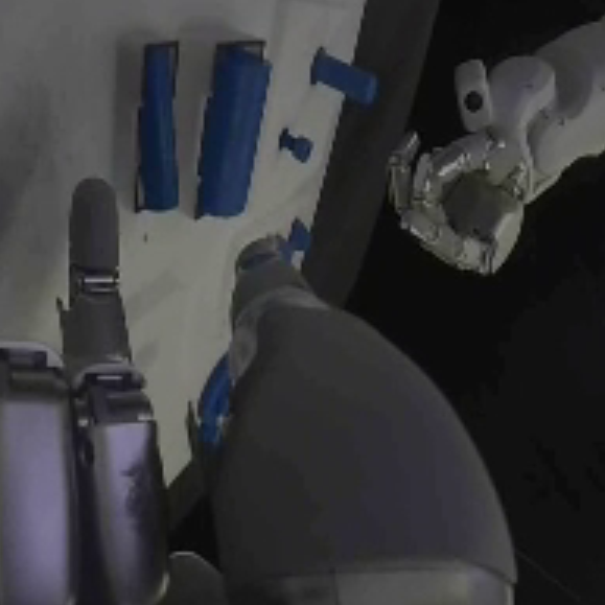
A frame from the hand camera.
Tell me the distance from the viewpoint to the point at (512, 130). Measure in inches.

14.9 inches

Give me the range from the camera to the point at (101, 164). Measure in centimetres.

14.9 centimetres

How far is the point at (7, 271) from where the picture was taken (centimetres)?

12.3 centimetres

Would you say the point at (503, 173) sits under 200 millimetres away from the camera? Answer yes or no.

no

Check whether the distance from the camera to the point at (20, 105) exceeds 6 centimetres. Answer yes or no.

yes

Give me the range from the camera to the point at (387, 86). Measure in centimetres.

51.6 centimetres

